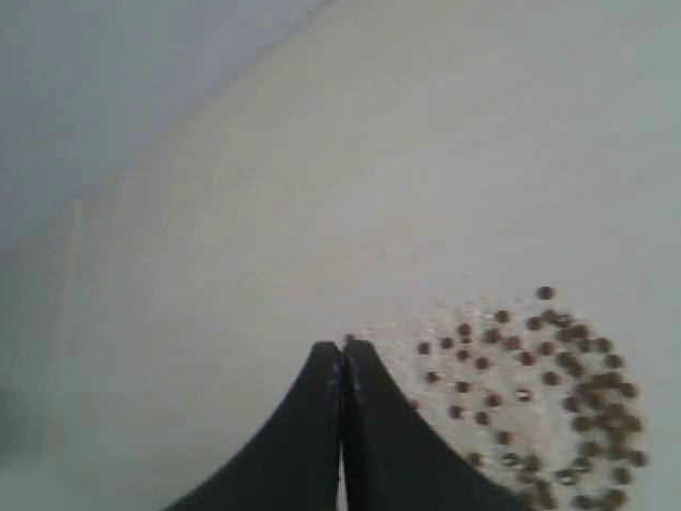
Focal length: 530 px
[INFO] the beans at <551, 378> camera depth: 304 mm
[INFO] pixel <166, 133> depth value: 709 mm
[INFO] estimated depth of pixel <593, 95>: 329 mm
